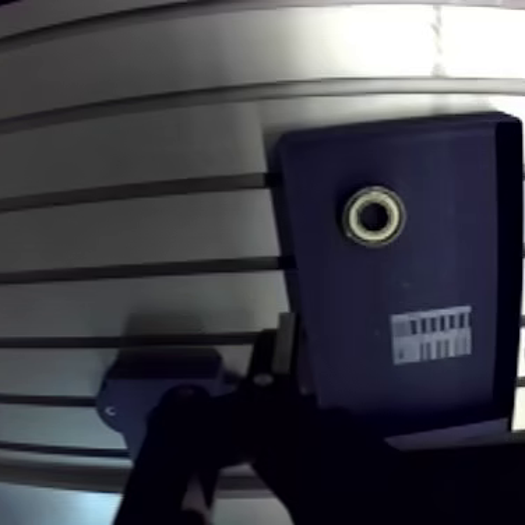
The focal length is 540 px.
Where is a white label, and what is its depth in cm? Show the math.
Location: (433, 330)
Edges: (393, 340), (471, 330)
Apparent size = sqrt((471 - 393)^2 + (340 - 330)^2) = 79 px
Actual size: about 5.0 cm
Depth = focal length * actual size / apparent size = 540 * 5.0 / 79 = 34.2 cm
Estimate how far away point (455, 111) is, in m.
0.282
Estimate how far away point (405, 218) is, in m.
0.299
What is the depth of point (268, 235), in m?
0.307
